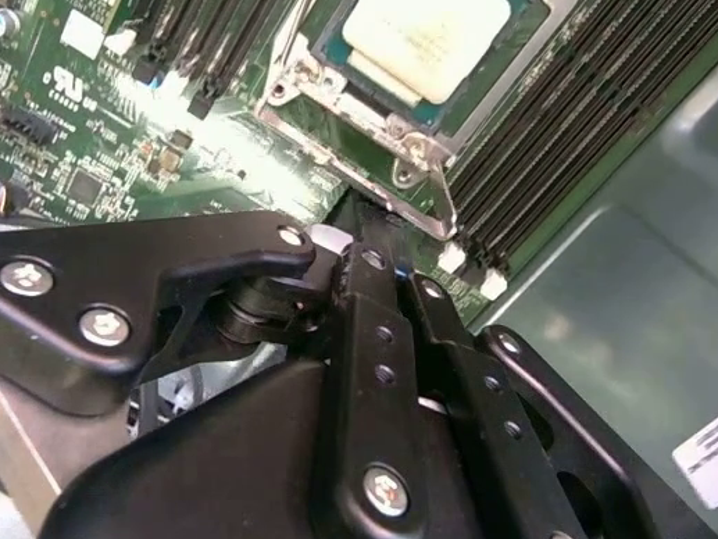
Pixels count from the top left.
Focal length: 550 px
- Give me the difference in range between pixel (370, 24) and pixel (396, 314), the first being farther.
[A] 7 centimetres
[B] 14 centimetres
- [A] 7 centimetres
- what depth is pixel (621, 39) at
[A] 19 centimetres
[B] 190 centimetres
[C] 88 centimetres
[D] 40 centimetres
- [A] 19 centimetres
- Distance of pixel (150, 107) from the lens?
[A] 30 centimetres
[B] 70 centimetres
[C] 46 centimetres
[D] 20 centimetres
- [D] 20 centimetres
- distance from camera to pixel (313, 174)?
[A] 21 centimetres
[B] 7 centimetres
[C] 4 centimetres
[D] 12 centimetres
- [A] 21 centimetres
